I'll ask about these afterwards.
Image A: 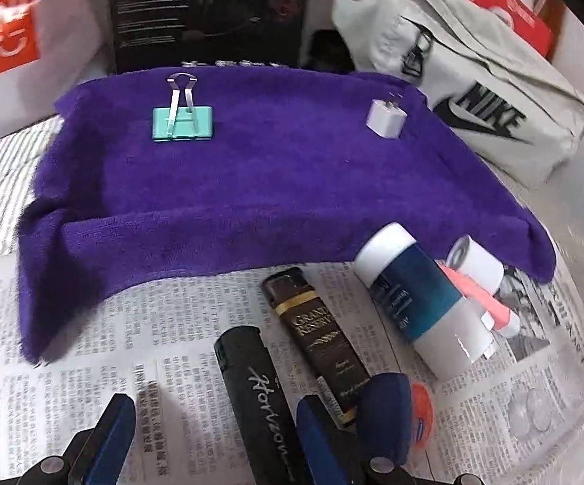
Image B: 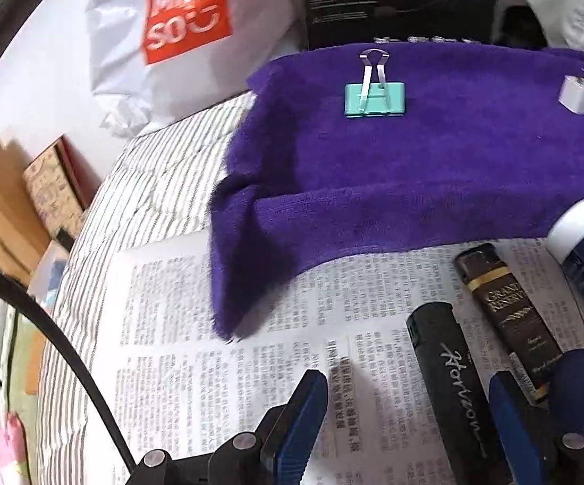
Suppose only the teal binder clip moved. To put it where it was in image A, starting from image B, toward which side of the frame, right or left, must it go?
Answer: Left.
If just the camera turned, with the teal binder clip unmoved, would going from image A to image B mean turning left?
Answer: Yes.
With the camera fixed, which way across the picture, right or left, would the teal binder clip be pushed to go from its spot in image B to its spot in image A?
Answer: Left.
